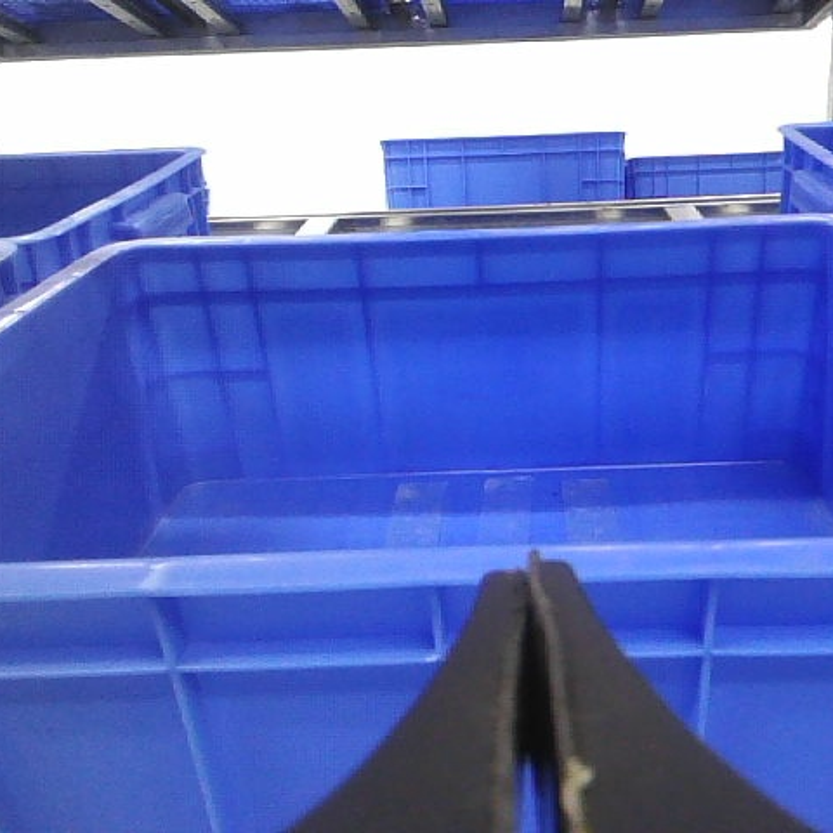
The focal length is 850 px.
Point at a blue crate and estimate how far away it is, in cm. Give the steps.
Location: (570, 165)
Edge pixels: (385, 174), (623, 166)
Size in the image = √((623 - 385)² + (174 - 166)²) = 238 px
Physical size ≈ 42.5 cm
Distance = focal length × physical size / size in the image = 850 × 42.5 / 238 = 151.8 cm
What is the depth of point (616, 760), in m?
0.070
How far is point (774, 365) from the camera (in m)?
0.522
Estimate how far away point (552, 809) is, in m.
0.087
